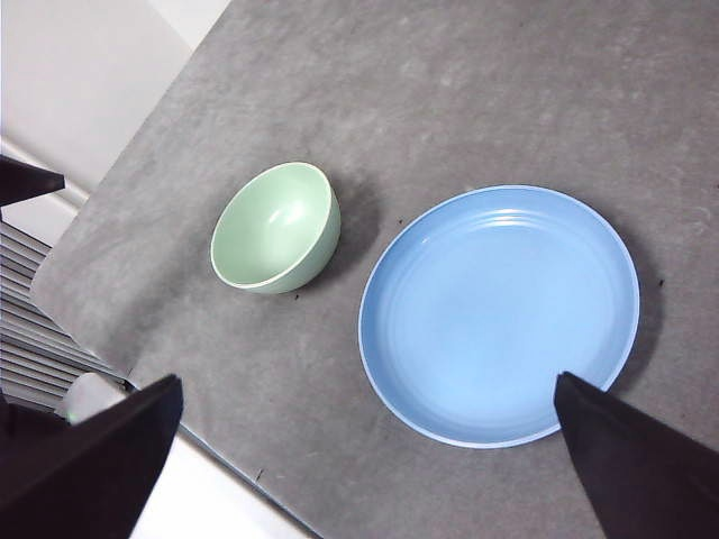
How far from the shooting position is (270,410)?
0.433 metres

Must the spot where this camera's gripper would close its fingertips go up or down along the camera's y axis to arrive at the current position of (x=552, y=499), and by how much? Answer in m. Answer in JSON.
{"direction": "down", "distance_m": 0.110}

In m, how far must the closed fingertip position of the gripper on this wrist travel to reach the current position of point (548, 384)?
0.245

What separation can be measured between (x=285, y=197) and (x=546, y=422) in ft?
1.126

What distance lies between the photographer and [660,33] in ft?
1.397

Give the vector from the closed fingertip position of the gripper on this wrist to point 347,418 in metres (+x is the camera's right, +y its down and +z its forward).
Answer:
(-0.017, 0.088, 0.273)

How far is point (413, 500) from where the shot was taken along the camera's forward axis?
0.345m

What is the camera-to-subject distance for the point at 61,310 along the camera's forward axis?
2.174 feet

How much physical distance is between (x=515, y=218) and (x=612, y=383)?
0.141 meters

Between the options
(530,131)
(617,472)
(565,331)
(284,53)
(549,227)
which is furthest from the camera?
(284,53)

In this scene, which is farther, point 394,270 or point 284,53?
point 284,53

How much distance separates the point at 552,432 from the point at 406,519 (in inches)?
4.44

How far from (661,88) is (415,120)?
0.217 m

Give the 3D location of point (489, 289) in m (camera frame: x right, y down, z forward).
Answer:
(0.092, 0.016, 0.384)

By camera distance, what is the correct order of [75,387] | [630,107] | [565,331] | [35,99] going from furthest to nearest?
[35,99] > [75,387] > [630,107] > [565,331]

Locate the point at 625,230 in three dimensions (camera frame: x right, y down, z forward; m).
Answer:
(0.184, -0.027, 0.364)

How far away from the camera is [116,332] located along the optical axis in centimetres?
58.5

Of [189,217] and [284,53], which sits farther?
[284,53]

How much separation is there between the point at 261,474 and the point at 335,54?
0.499 meters

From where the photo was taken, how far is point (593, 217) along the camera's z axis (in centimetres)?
34.8

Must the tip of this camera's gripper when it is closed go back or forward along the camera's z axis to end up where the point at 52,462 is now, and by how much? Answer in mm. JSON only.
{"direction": "back", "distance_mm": 41}

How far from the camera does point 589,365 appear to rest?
1.065ft

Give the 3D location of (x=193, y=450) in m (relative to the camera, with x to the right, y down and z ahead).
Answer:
(-0.155, 0.163, 0.452)

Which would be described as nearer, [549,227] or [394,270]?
[549,227]

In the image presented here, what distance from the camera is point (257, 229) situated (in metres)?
0.546

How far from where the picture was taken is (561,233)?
0.374 m

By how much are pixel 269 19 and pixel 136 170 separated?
11.91 inches
